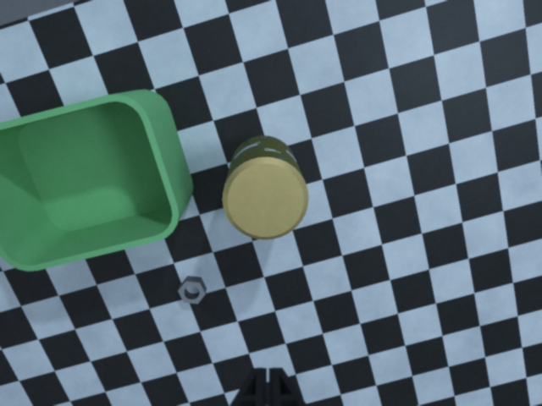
1. Left or right of the gripper: the nut? Answer in JSON.
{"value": "left"}
2. Left or right of the gripper: the bin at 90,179? Answer in JSON.
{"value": "left"}
3. Left or right of the gripper: the point at 364,172? Answer in JSON.
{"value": "right"}
